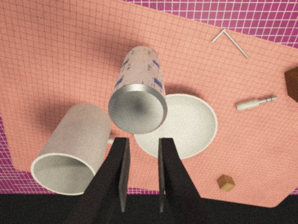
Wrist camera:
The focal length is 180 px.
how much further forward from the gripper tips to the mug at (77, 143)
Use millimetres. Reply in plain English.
The along-axis distance from the fingertips to the mug at (77, 143) works out to 80 millimetres.

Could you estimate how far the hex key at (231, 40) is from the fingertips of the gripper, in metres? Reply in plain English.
The hex key at (231, 40) sits 0.210 metres from the gripper's fingertips.

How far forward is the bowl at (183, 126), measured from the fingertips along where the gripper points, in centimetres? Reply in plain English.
Counting only the direction the gripper points, the bowl at (183, 126) is ahead of the jaw tips by 17.2 centimetres.

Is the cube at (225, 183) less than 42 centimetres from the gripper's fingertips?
yes

